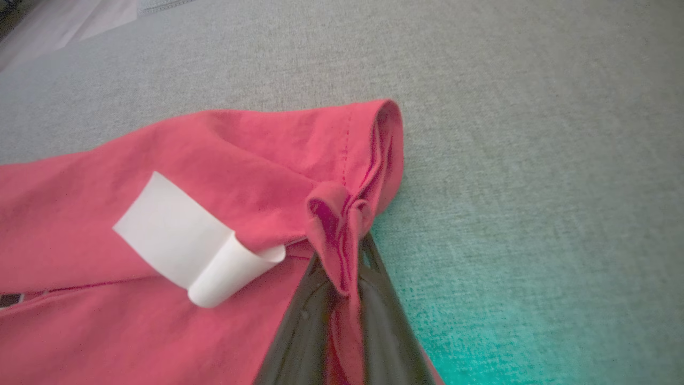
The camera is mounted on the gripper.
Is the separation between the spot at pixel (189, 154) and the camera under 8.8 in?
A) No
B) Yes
B
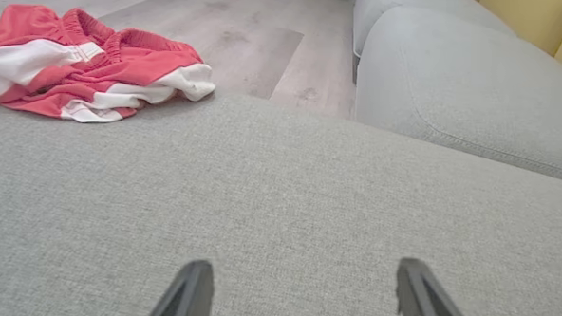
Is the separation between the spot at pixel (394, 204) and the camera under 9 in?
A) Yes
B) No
B
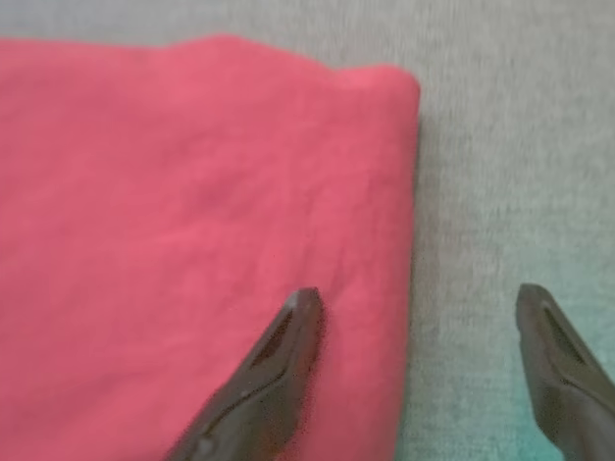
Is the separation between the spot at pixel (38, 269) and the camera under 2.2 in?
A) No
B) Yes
A
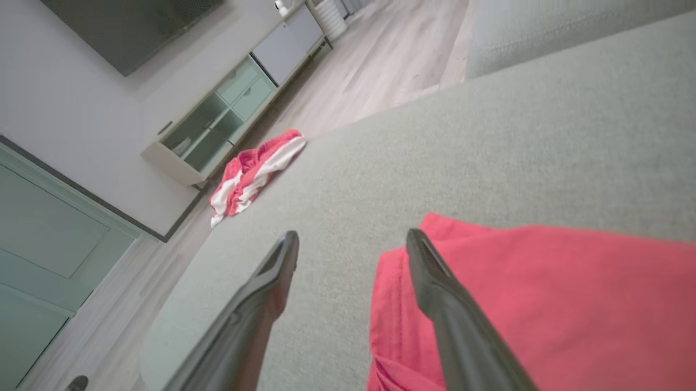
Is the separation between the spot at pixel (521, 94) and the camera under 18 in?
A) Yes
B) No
A
